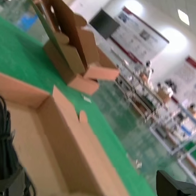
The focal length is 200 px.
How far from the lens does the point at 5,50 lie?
55.9 centimetres

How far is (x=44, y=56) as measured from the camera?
81.8cm

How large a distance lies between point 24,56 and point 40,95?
0.25 metres

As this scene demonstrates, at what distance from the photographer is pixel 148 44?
5358 mm

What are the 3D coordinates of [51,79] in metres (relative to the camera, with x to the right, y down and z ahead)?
(-0.164, -0.064, 0.700)

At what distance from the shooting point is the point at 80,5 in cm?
524.0

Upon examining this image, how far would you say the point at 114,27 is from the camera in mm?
5244

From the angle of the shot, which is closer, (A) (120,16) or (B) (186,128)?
(B) (186,128)

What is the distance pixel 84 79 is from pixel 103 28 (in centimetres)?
475.4

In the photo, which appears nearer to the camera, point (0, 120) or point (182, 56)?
point (0, 120)

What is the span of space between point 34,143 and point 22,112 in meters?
0.08

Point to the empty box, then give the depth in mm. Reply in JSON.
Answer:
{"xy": [47, 140], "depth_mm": 424}

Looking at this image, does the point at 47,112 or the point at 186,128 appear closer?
the point at 47,112

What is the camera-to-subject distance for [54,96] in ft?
1.59

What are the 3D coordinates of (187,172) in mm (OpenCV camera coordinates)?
(1726, 1444, 4014)

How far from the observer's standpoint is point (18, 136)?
35.9cm

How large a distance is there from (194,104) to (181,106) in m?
0.30

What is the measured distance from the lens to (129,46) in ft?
17.89
